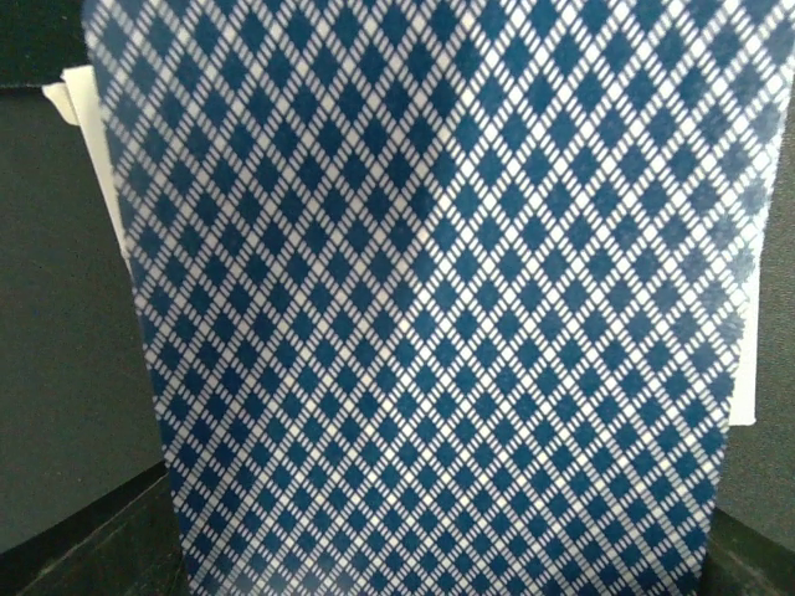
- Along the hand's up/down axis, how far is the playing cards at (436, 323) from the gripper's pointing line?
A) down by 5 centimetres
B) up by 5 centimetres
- B
